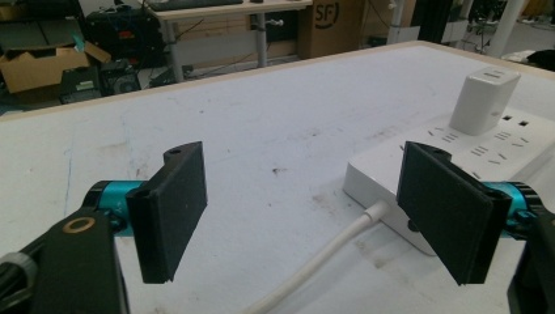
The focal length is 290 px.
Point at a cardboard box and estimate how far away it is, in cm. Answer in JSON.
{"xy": [330, 20], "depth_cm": 259.4}
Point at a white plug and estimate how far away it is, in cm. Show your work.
Location: (490, 84)
Opposite edges: (467, 133), (498, 67)
Span in the image = sqrt((498 - 467)^2 + (133 - 67)^2) = 73 px
Physical span: about 6.3 cm
Distance = focal length * physical span / span in the image = 290 * 6.3 / 73 = 25.0 cm
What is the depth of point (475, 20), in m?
2.76
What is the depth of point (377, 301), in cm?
16.4
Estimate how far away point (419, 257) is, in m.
0.19
